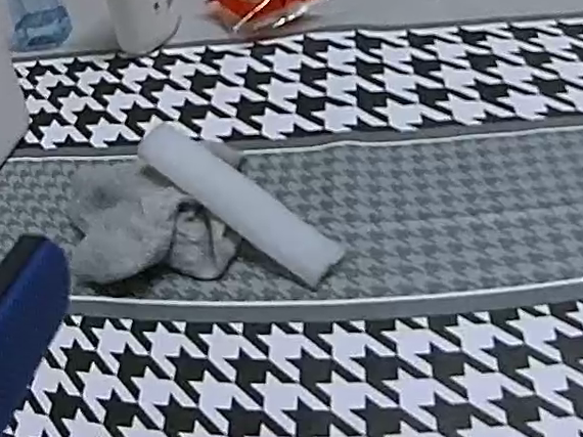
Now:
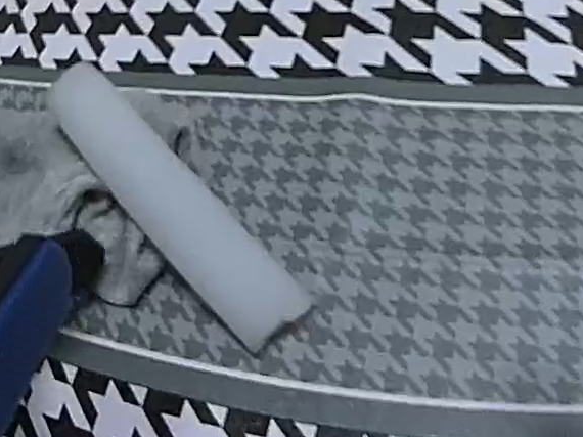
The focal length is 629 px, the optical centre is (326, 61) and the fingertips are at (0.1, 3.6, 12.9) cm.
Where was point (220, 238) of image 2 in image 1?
[283, 222]
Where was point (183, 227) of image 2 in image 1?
[257, 218]
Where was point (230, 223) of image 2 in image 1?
[288, 213]
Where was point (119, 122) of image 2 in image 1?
[199, 158]
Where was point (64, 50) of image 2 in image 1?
[110, 135]
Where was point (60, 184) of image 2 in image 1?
[159, 202]
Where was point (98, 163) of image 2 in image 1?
[188, 185]
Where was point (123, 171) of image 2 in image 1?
[208, 188]
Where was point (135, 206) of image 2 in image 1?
[221, 209]
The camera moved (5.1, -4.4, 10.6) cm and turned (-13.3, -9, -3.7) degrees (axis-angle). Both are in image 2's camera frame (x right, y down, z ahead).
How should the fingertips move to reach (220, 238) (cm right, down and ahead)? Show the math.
Match in image 1: (283, 222)
Lens distortion: small
Without the rotation = (283, 222) rotated by (13.3, 9, 3.7) degrees = (377, 73)
Disparity in y = 73 - 238 = -165 px
Pixels from centre = 73 - 61 = 12 px
Depth = (focal length * move down - pixels from centre * move ahead) / disparity = (629 * (-4.4) - 12 * 10.6) / (-165) = (-2767.6 - 127.2) / (-165) = -2894.8 / (-165) = 17.5 cm
Right of the camera ~ -3.1 cm
Down from the camera ~ 5.2 cm
Offset = (right, down, depth) - fingertips = (-3.1, 5.2, 17.5) - (0.1, 3.6, 12.9) = (-3.2, 1.6, 4.6) cm
Between the fingers? no
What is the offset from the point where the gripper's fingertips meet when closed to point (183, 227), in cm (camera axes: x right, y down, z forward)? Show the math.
Match in image 1: (257, 218)
Lens distortion: small
Without the rotation = (257, 218) rotated by (13.3, 9, 3.7) degrees = (352, 67)
Disparity in x = 352 - 183 = 169 px
Pixels from centre = 352 - 326 = 26 px
Depth = (focal length * move right - pixels from centre * move ahead) / disparity = (629 * 5.1 - 26 * 10.6) / 169 = (3207.9 - 275.6) / 169 = 2932.3 / 169 = 17.4 cm
Right of the camera ~ -4.1 cm
Down from the camera ~ 4.8 cm
Offset = (right, down, depth) - fingertips = (-4.1, 4.8, 17.4) - (0.1, 3.6, 12.9) = (-4.2, 1.2, 4.5) cm
Between the fingers? no
